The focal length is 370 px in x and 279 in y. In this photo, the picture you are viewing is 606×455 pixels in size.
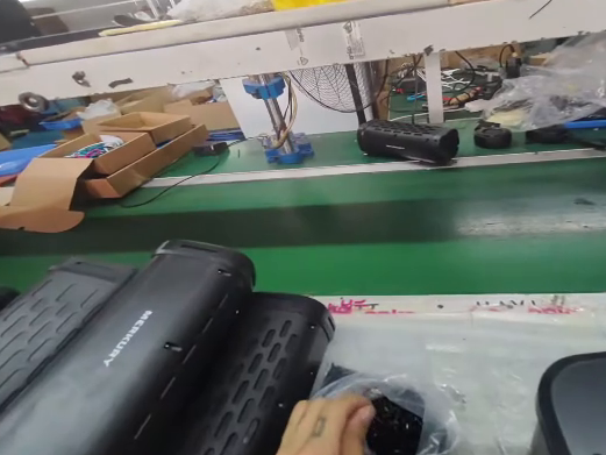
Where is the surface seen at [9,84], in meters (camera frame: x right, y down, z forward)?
(-0.270, -0.176, 0.345)

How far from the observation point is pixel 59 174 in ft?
3.195

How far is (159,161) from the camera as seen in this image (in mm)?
1074

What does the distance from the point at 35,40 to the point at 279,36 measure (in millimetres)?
227

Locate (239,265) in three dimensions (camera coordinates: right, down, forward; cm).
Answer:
(-6.2, 4.6, 40.8)

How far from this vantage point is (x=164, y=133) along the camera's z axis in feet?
3.697

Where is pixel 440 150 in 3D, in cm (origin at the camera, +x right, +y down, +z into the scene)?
(29.5, -21.2, 72.9)

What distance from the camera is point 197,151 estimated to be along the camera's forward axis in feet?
3.758

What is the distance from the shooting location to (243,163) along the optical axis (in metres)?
1.052

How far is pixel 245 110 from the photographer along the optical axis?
2.069 meters

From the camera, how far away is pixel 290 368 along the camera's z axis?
15.46 inches

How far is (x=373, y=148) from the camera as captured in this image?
0.847 meters

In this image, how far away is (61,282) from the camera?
1.374 ft
